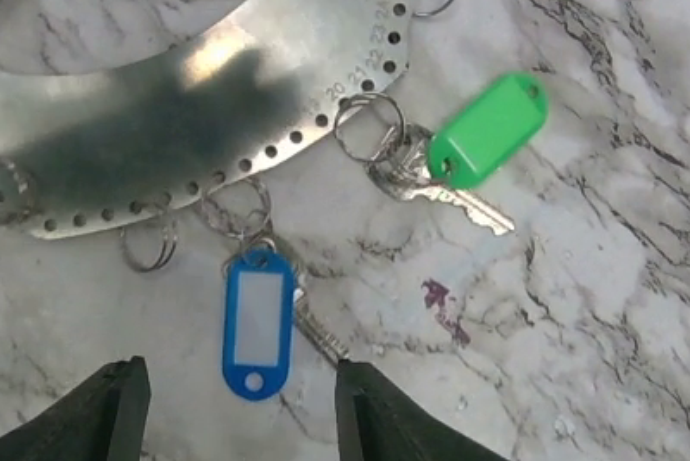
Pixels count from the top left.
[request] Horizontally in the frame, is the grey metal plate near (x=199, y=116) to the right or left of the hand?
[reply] left
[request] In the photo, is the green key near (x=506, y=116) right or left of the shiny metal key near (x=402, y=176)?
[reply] right
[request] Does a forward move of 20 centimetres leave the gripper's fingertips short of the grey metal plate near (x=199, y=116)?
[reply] no
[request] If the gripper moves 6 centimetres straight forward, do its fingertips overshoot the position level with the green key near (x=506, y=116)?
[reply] no
